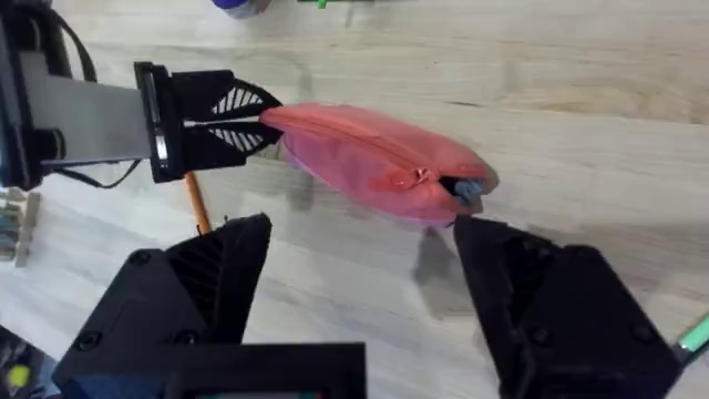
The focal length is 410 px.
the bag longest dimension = 0.222 meters
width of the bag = 0.084 meters
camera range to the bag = 0.333 meters
